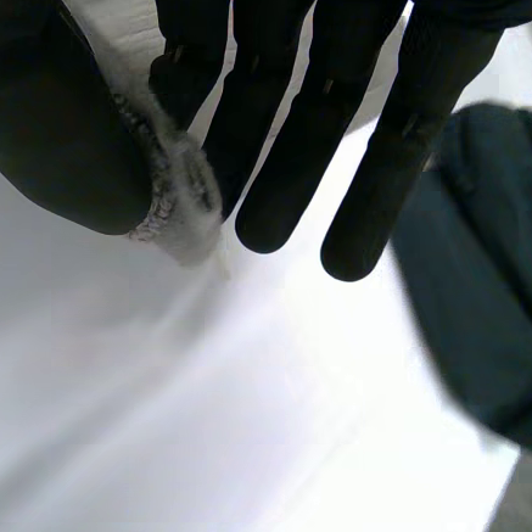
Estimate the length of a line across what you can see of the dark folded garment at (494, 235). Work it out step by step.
Actual span ≈ 21.2 cm
Endpoints: (494, 104), (494, 431)
Span in the image = 431 - 104 = 327 px
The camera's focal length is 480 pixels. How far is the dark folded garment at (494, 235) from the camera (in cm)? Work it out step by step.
Distance = focal length · actual span / span in the image = 480 · 21.2 / 327 = 31.1 cm
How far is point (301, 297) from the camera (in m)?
0.26
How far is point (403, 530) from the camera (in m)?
0.27
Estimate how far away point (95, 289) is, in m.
0.20
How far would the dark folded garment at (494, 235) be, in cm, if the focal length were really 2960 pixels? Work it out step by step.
Distance = focal length · actual span / span in the image = 2960 · 21.2 / 327 = 191.9 cm
